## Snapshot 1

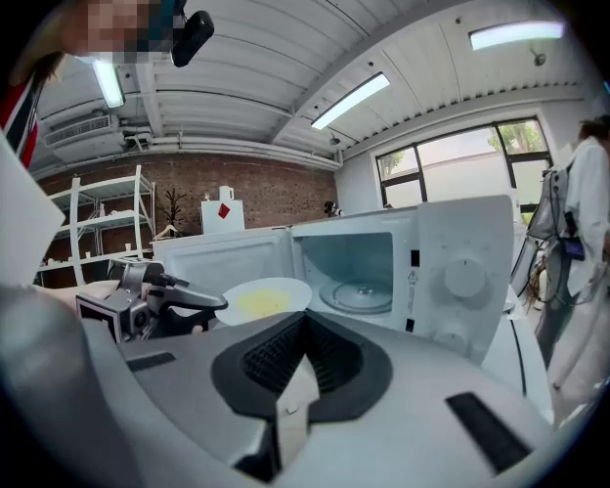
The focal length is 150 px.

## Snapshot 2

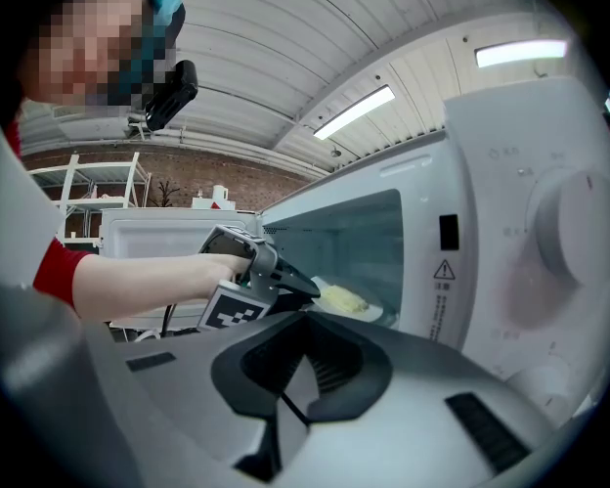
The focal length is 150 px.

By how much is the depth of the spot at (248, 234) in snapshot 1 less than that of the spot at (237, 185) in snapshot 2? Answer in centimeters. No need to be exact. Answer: 188 cm
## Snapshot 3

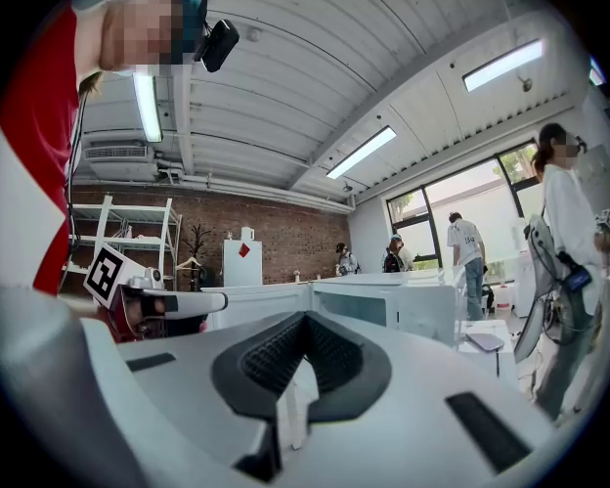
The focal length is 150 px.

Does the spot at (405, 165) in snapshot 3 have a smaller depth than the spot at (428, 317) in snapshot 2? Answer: no
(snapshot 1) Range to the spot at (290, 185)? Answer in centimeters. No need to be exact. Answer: 282 cm
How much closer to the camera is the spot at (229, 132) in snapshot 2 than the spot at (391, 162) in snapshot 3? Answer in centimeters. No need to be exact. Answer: 32 cm
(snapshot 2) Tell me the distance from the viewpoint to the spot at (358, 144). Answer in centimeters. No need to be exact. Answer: 235 cm
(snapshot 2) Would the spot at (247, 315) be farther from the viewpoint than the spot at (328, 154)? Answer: no
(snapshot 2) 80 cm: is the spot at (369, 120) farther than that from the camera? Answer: yes
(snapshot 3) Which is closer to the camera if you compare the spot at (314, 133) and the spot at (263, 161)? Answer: the spot at (314, 133)
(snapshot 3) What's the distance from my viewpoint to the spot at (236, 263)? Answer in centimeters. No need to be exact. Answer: 177 cm
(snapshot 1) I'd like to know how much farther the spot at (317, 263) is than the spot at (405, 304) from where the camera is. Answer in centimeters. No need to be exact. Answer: 29 cm
